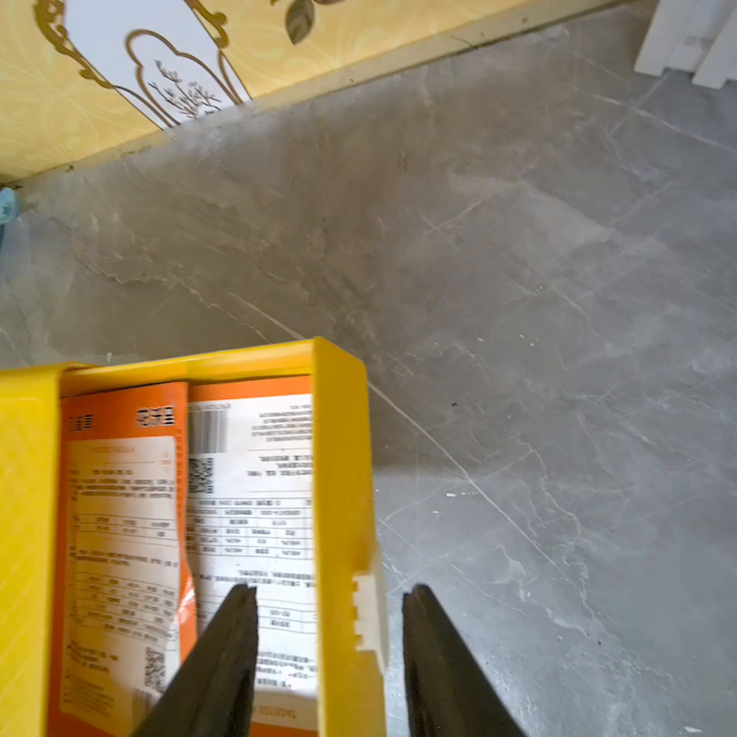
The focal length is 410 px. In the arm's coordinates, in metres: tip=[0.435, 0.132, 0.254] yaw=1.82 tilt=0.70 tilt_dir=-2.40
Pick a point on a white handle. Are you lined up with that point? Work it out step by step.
White handle: pixel (371, 607)
Going straight down, the gripper lands at: (438, 484)
Error right in the image ≈ -0.003 m
Error up in the image ≈ -0.019 m
Image right, in the arm's axes = (cos(yaw), sin(yaw)) = (cos(1.82), sin(1.82)) = (-0.247, 0.969)
Image up, in the arm's axes = (-sin(yaw), cos(yaw)) = (-0.969, -0.247)
Move = error right × image right + error up × image up = -0.003 × (-0.247, 0.969) + (-0.019) × (-0.969, -0.247) = (0.019, 0.002) m
Goal = tip + move = (0.435, 0.132) + (0.019, 0.002) = (0.454, 0.134) m
Length of the move = √(0.019² + 0.002²) = 0.019 m
Lined up (within 0.02 m)? 0.019 < 0.02, so yes
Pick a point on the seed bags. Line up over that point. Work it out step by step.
Seed bags: pixel (255, 486)
Going straight down, the gripper lands at: (438, 484)
Error right in the image ≈ -0.067 m
Error up in the image ≈ 0.013 m
Image right, in the arm's axes = (cos(yaw), sin(yaw)) = (cos(1.82), sin(1.82)) = (-0.247, 0.969)
Image up, in the arm's axes = (-sin(yaw), cos(yaw)) = (-0.969, -0.247)
Move = error right × image right + error up × image up = -0.067 × (-0.247, 0.969) + 0.013 × (-0.969, -0.247) = (0.004, -0.068) m
Goal = tip + move = (0.435, 0.132) + (0.004, -0.068) = (0.439, 0.064) m
Length of the move = √(0.004² + (-0.068)²) = 0.068 m
Lined up before moving (within 0.02 m)? 0.068 ≥ 0.02, so no
